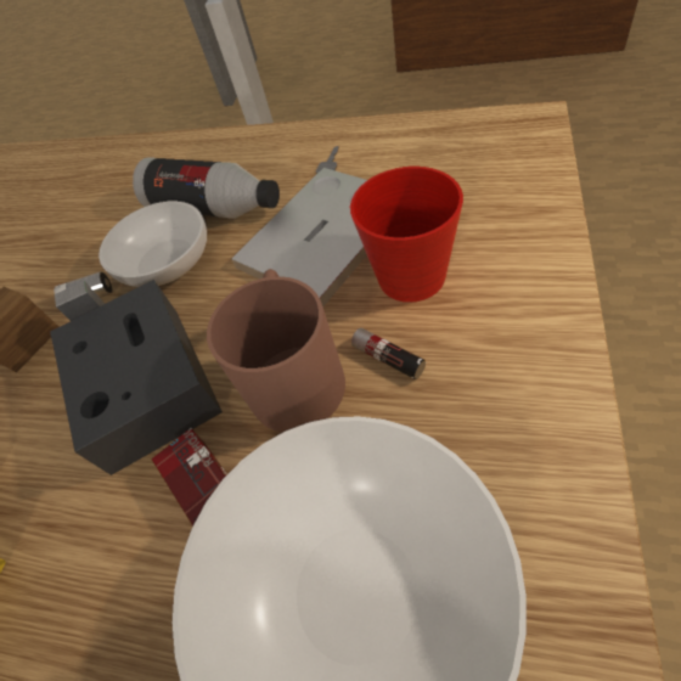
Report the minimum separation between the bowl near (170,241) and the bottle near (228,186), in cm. 0.7 cm.
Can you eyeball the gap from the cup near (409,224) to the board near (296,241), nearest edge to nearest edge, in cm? 2.1 cm.
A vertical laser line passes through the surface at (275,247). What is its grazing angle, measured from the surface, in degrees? 90 degrees.
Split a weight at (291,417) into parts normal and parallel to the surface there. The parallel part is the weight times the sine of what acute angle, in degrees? 90 degrees.
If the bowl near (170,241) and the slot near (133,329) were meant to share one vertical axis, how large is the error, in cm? 13.3 cm.
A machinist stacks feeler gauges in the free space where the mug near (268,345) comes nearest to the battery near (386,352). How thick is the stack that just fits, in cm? 1.7 cm.
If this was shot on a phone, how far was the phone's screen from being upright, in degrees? 53 degrees.
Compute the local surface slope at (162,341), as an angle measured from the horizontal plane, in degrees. 0 degrees.
